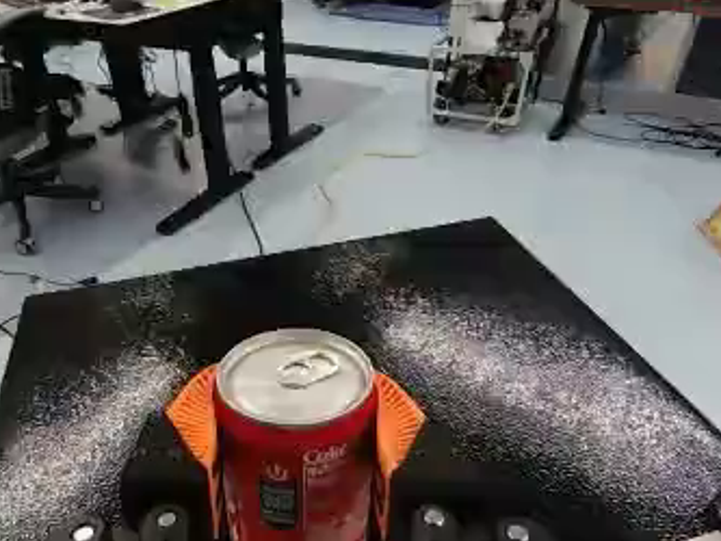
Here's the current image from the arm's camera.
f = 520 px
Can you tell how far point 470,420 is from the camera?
36 cm
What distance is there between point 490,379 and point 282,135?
238 cm
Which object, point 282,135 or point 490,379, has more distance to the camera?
point 282,135
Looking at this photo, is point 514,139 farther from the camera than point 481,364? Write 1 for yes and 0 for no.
1
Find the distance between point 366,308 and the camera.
45 cm
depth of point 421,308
45 cm
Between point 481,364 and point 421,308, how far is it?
8 cm
